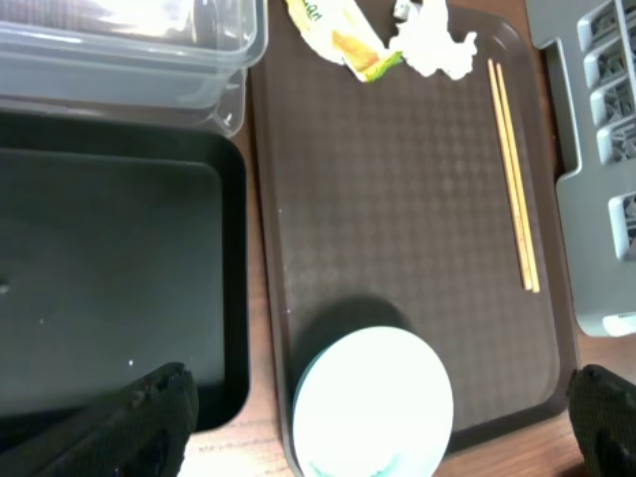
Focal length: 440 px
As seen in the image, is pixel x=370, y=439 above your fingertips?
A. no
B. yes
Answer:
A
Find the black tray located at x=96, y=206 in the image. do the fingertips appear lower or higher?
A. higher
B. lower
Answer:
B
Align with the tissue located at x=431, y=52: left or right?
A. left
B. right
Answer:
B
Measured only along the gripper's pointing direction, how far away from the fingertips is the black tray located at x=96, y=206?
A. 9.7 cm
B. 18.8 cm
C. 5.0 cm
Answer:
B
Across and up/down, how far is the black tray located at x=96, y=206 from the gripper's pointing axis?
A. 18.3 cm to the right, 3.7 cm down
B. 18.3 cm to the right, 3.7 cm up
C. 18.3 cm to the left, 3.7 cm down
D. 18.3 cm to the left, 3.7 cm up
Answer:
C
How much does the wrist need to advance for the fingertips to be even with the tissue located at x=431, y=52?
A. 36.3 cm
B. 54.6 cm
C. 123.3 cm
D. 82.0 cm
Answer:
A
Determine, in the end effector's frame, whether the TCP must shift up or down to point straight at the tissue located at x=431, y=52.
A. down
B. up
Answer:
B
